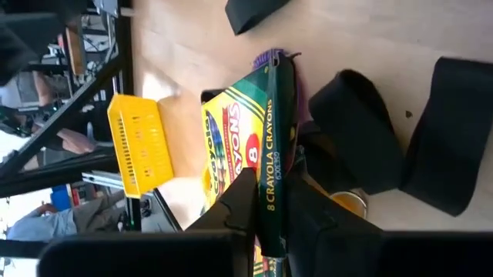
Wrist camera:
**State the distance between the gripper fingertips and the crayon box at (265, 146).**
25 mm in a straight line.

